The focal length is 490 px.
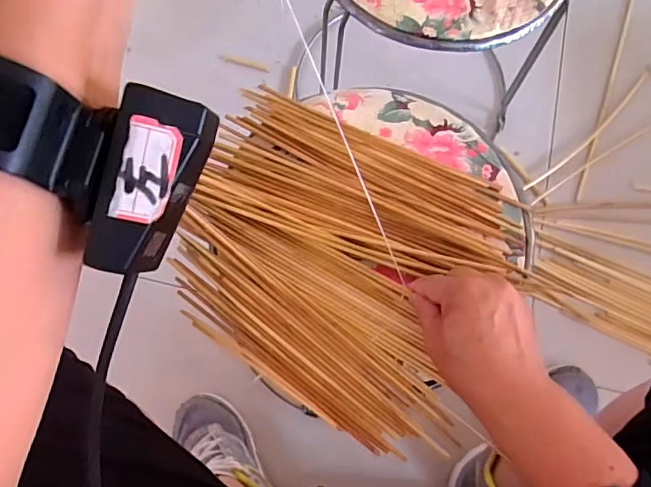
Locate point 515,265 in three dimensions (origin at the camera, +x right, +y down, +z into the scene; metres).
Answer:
(0.166, 0.020, 0.431)

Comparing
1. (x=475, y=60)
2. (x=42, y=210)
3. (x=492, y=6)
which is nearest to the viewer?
(x=42, y=210)

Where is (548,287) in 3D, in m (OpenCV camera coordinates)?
(0.339, 0.066, 0.749)

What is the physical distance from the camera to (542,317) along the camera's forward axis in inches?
28.85

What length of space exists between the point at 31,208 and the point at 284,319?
25.5 cm

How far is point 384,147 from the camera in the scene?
0.45m

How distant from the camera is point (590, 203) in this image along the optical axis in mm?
781

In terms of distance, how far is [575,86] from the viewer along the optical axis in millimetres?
837

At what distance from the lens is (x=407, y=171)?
44.6 centimetres

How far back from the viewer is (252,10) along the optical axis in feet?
2.81

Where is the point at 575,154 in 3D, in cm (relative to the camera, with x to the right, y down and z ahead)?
(40.9, -14.6, 80.6)

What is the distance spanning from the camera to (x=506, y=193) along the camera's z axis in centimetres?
45.4

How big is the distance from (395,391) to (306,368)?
0.245 ft

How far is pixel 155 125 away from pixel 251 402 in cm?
60.9

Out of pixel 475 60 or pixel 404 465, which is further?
pixel 475 60

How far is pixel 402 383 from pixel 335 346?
6.2 centimetres

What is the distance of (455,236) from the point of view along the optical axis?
0.43 metres

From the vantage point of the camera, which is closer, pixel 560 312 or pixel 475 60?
pixel 560 312

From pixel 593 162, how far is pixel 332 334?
0.61 meters

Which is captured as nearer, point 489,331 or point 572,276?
point 489,331

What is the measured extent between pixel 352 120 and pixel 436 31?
135 millimetres

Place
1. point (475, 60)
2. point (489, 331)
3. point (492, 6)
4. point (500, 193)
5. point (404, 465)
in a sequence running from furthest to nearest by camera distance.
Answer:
point (475, 60), point (404, 465), point (492, 6), point (500, 193), point (489, 331)

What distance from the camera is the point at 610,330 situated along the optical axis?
2.356 feet
